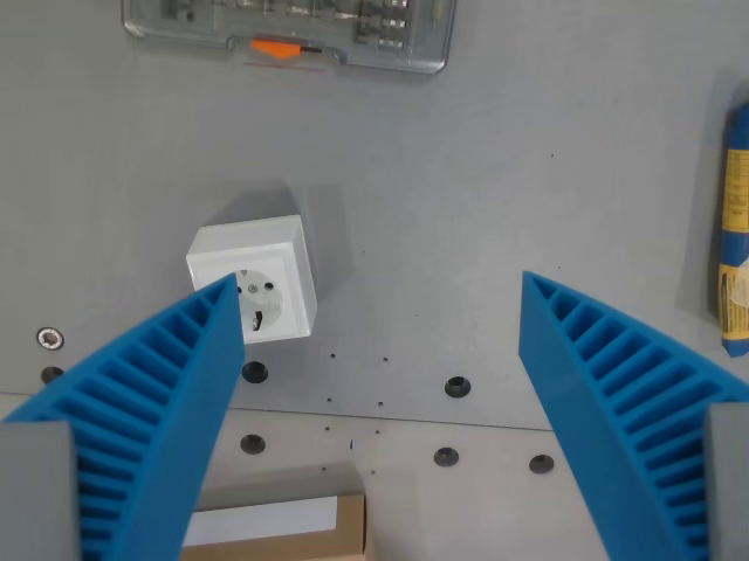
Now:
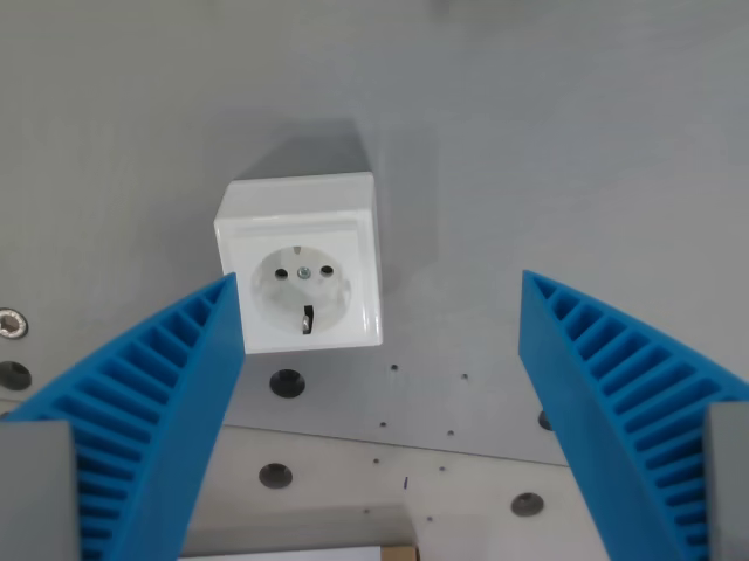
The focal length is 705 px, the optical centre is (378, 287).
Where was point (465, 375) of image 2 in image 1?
[385, 359]
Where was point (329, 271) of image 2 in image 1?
[270, 286]
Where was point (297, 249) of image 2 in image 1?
[244, 272]
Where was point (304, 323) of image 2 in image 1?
[254, 323]
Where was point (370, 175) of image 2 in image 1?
[298, 217]
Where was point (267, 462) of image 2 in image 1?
[245, 433]
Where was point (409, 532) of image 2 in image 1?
[358, 483]
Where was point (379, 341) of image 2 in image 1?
[308, 334]
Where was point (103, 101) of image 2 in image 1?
[108, 178]
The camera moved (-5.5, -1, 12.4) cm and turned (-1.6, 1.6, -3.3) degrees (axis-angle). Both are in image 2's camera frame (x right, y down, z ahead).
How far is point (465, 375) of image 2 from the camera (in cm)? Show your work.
In image 1: (385, 359)
Lens distortion: small
Without the rotation = (385, 359) rotated by (1.6, -1.6, 3.3) degrees = (362, 339)
Disparity in x = 362 - 465 = -103 px
Pixels from centre = 362 - 378 = -16 px
Depth = (focal length × move right - pixels from centre × move ahead) / disparity = (705 × (-5.5) - (-16) × 12.4) / (-103) = (-3877.5 - (-198.4)) / (-103) = -3679.1 / (-103) = 35.7 cm
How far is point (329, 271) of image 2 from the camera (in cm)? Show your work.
In image 1: (270, 286)
Lens distortion: small
Without the rotation = (270, 286) rotated by (1.6, -1.6, 3.3) degrees = (251, 259)
Disparity in x = 251 - 329 = -78 px
Pixels from centre = 251 - 378 = -127 px
Depth = (focal length × move right - pixels from centre × move ahead) / disparity = (705 × (-5.5) - (-127) × 12.4) / (-78) = (-3877.5 - (-1574.8)) / (-78) = -2302.7 / (-78) = 29.5 cm
